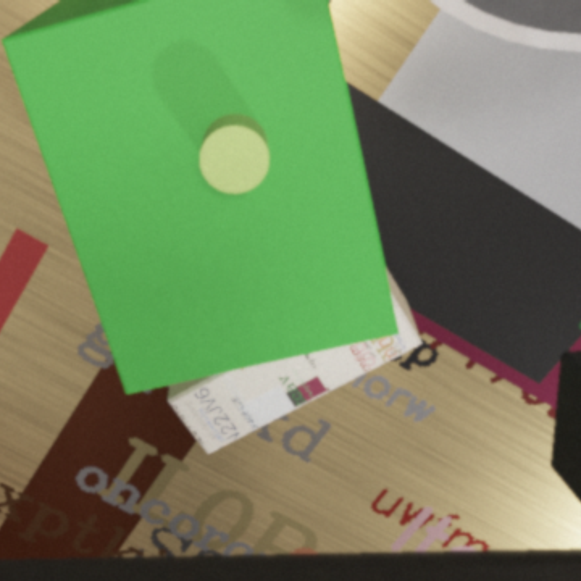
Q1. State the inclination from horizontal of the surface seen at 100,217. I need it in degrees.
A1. 0°.

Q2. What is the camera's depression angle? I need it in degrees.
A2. 66°.

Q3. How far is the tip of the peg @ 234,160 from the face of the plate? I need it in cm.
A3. 1 centimeter.

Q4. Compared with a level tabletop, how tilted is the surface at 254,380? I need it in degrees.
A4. 0°.

